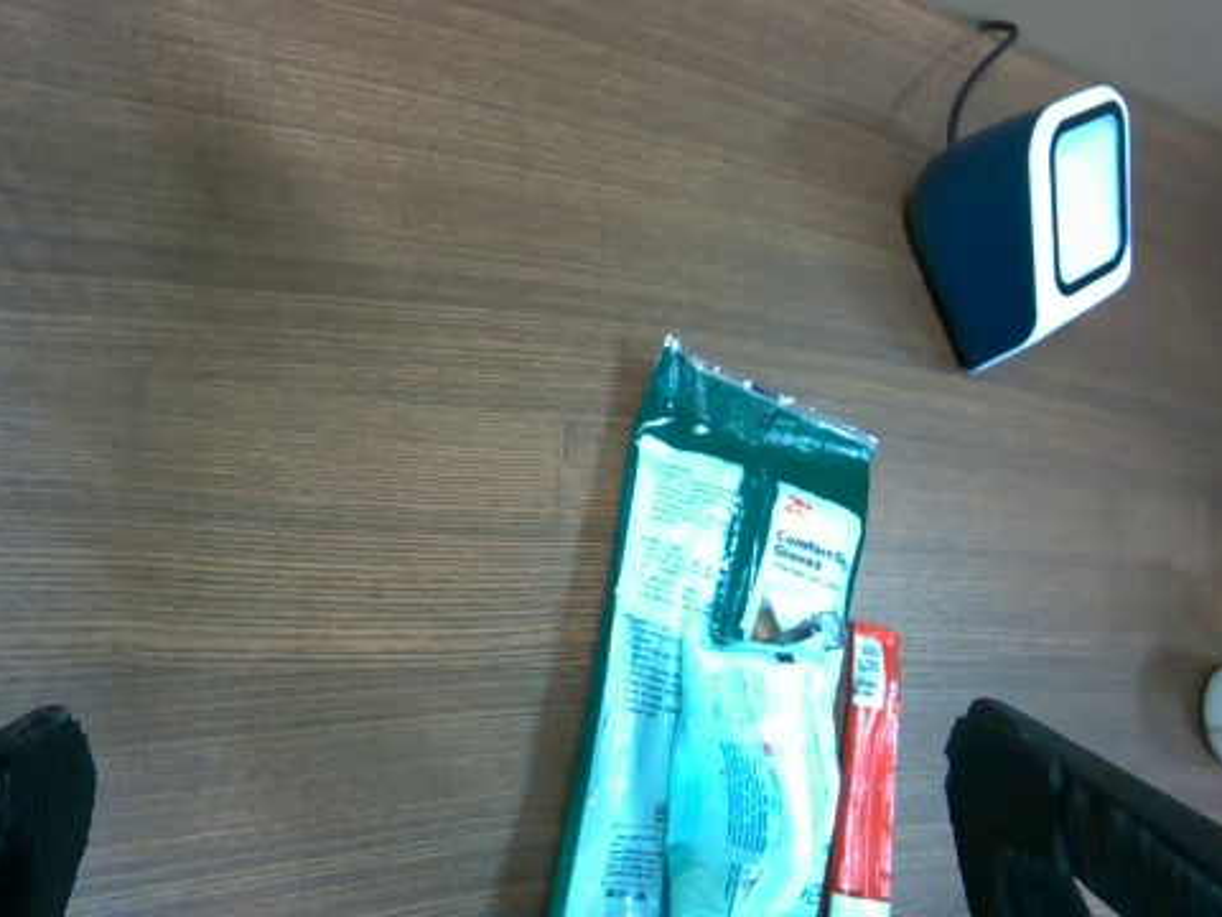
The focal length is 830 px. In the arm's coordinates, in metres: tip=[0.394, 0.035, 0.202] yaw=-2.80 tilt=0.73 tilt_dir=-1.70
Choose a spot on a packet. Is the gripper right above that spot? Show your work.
Packet: pixel (749, 469)
Where the gripper would land: (284, 656)
Error right in the picture ≈ 0.195 m
Error up in the picture ≈ 0.081 m
Picture right, in the arm's axes = (cos(yaw), sin(yaw)) = (cos(-2.80), sin(-2.80)) = (-0.942, -0.335)
Picture up, in the arm's axes = (-sin(yaw), cos(yaw)) = (0.335, -0.942)
Move = error right · picture right + error up · picture up = 0.195 · (-0.942, -0.335) + 0.081 · (0.335, -0.942) = (-0.157, -0.142) m
New position = tip + move = (0.394, 0.035) + (-0.157, -0.142) = (0.237, -0.107) m
Length of the move = √((-0.157)² + (-0.142)²) = 0.212 m
Lined up (within 0.02 m)? 0.212 ≥ 0.02, so no
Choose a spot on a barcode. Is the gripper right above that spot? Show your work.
Barcode: pixel (866, 648)
Where the gripper would land: (284, 656)
Error right in the picture ≈ 0.269 m
Error up in the picture ≈ 0.002 m
Picture right, in the arm's axes = (cos(yaw), sin(yaw)) = (cos(-2.80), sin(-2.80)) = (-0.942, -0.335)
Picture up, in the arm's axes = (-sin(yaw), cos(yaw)) = (0.335, -0.942)
Move = error right · picture right + error up · picture up = 0.269 · (-0.942, -0.335) + 0.002 · (0.335, -0.942) = (-0.253, -0.092) m
New position = tip + move = (0.394, 0.035) + (-0.253, -0.092) = (0.141, -0.057) m
Length of the move = √((-0.253)² + (-0.092)²) = 0.269 m
Lined up (within 0.02 m)? 0.269 ≥ 0.02, so no
